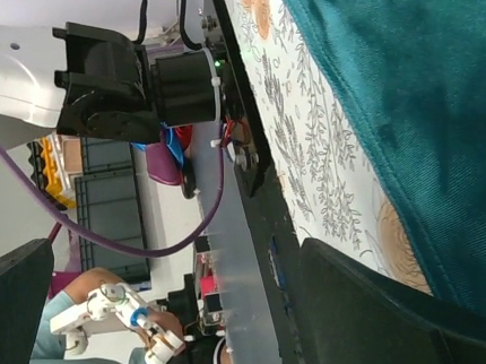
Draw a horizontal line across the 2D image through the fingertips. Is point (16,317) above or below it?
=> below
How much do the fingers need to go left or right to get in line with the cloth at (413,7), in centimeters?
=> right by 6.6 cm
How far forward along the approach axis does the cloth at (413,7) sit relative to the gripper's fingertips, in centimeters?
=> 3.6 cm
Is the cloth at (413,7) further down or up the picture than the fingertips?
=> up
